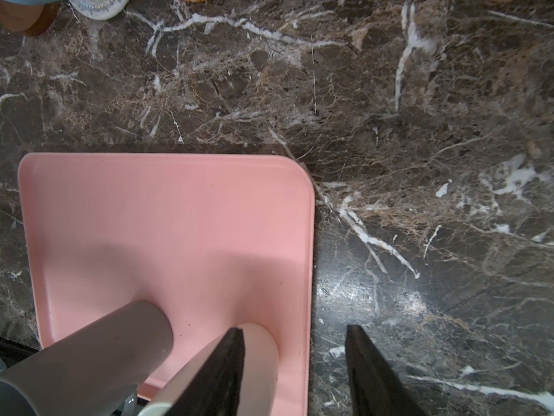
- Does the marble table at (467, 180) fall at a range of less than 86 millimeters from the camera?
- No
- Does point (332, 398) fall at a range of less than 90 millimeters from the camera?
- No
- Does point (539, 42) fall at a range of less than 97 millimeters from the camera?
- No
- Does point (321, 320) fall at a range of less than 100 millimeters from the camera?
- No
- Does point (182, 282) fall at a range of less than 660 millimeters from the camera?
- Yes
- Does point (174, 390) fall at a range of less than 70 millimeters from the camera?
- No
